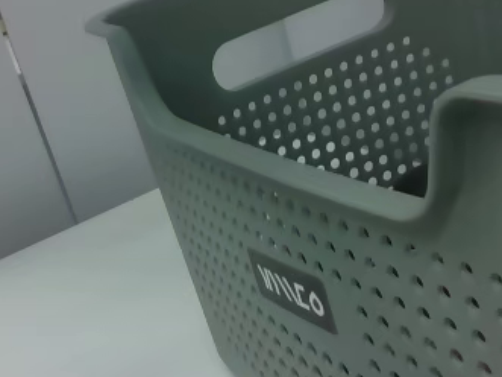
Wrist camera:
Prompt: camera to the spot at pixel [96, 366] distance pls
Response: 20.7 inches

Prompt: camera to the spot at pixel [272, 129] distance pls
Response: 19.8 inches

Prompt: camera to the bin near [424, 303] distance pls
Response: 10.2 inches

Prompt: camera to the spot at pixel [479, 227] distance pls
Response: 8.8 inches

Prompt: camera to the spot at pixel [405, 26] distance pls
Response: 20.6 inches

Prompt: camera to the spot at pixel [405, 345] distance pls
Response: 10.9 inches

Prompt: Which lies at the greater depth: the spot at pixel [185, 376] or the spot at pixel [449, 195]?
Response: the spot at pixel [185, 376]

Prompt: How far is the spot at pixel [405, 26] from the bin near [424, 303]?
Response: 11.5 inches

